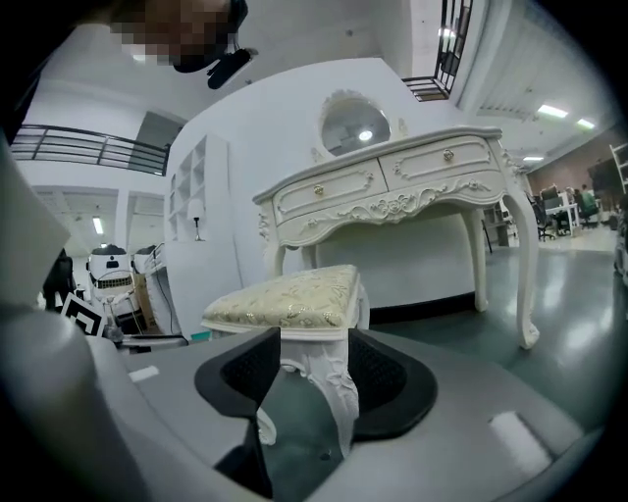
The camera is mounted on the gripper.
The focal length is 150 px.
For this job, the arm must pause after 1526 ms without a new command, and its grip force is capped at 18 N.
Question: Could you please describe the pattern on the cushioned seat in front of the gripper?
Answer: The cream-coloured seat has a leafy, floral-style pattern.

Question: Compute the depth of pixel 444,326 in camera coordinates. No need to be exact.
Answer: 551 mm

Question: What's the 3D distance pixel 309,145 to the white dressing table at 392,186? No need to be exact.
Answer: 799 mm

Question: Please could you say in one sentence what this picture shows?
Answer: A wide-angle view past a black-tipped gripper shows an ornate white dressing table and a matching stool in a large indoor workspace.

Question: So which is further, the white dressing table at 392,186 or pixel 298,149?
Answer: pixel 298,149

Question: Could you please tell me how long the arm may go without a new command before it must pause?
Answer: The arm must pause after 1526 ms without a new command.

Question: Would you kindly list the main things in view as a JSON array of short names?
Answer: ["dressing table", "stool", "mirror", "lamp", "shelf unit", "railing", "gripper"]

